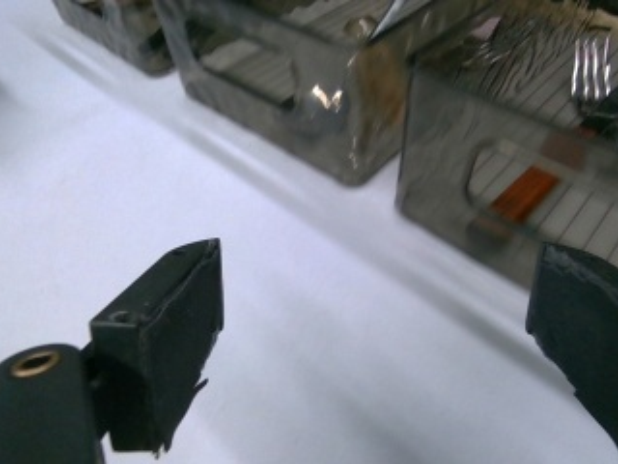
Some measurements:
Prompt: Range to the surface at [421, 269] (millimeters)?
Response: 180 millimeters

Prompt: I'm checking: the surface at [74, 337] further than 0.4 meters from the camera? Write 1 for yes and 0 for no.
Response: 0

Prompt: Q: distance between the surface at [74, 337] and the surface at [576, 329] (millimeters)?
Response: 179 millimeters

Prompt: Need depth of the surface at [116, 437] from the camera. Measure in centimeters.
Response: 6.8 centimeters

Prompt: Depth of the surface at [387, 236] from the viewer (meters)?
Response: 0.193 meters

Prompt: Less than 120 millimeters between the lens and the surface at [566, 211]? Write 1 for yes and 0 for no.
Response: 0

